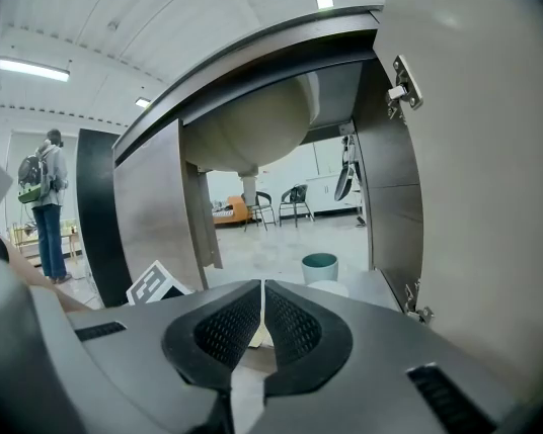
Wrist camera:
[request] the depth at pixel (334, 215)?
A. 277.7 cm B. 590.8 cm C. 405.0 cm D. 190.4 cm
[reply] A
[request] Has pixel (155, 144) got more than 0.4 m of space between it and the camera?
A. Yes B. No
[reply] B
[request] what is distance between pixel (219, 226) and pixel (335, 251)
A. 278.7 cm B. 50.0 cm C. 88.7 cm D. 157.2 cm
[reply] A
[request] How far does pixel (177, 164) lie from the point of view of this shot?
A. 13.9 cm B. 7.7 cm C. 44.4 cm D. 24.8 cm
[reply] D
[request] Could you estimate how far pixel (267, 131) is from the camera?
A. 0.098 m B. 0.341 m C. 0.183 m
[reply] B
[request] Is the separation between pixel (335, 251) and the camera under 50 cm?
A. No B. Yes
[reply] A
